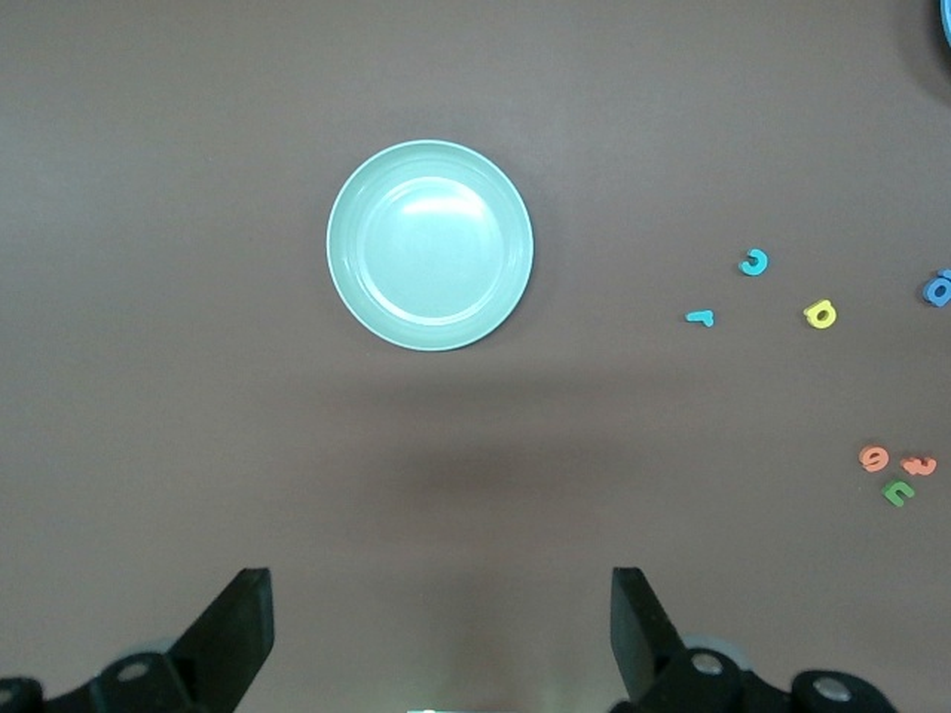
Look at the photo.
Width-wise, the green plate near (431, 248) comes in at 19.7 centimeters.
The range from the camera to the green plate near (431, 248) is 56.4 centimeters.
